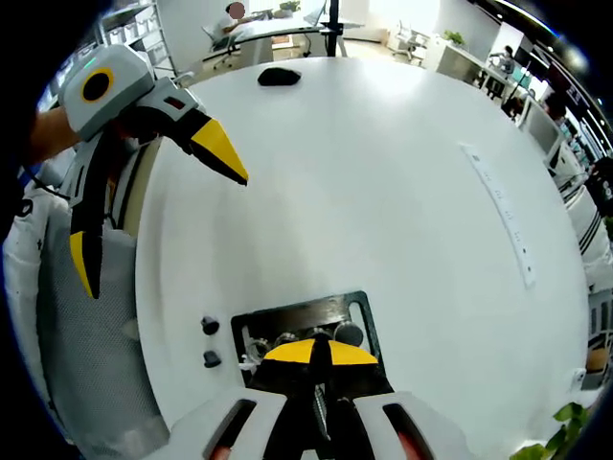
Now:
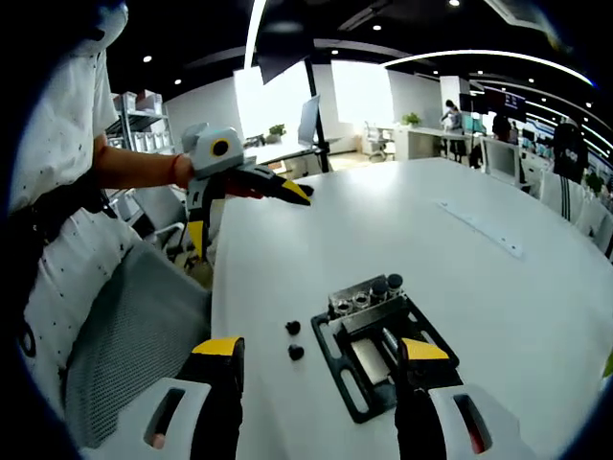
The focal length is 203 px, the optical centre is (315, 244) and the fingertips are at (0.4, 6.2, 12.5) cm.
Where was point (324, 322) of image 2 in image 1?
[247, 325]
